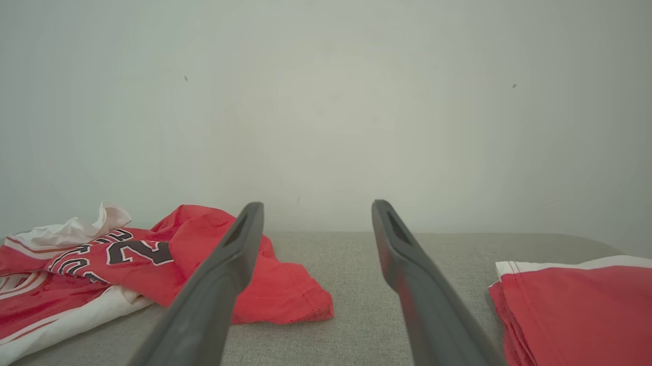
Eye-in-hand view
(1) Where along the depth axis is the spot at pixel (542, 292), counting from the camera, in cm? Round it.
Solution: 21 centimetres.
(2) camera distance: the garment near (138, 264) less than the spot at pixel (231, 134)?
Solution: Yes.
(3) If you measured straight from the spot at pixel (470, 261) to the spot at pixel (368, 286) with a ruler, what would you get, in cm? Round it.
Solution: 14 centimetres.
